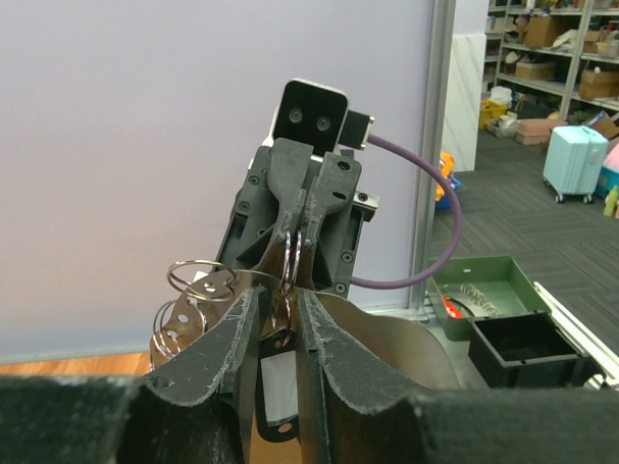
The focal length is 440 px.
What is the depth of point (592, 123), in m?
3.654
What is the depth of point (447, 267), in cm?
95.7
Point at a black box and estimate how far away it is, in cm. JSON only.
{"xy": [511, 363], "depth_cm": 65.8}
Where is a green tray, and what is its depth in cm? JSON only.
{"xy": [496, 276], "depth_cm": 96.0}
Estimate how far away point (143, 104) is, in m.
0.709
